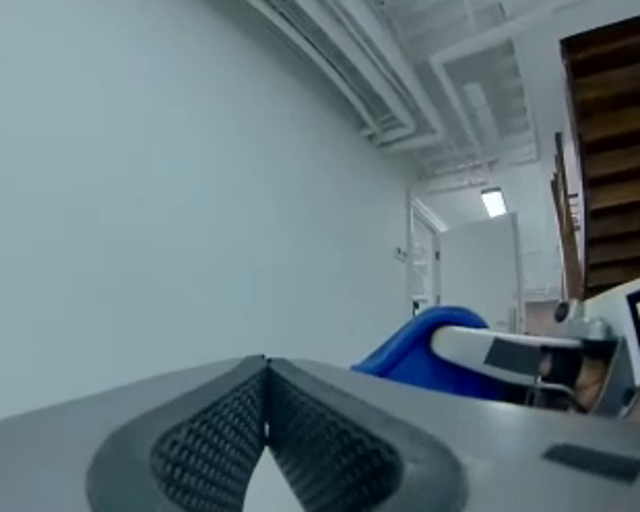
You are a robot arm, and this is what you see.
nearer the camera? the surface at (139, 211) or the surface at (529, 209)

the surface at (139, 211)

How do the surface at (418, 244) and the surface at (399, 250) compare, which is closer to the camera?

the surface at (399, 250)

Which is the far one, the surface at (292, 238) or the surface at (44, 100)?

the surface at (292, 238)

Would the surface at (261, 58) be more than 1 meter from the camera in this shot?

yes

Please determine how far apart the surface at (292, 238) and the surface at (139, 211) are.

0.72 meters

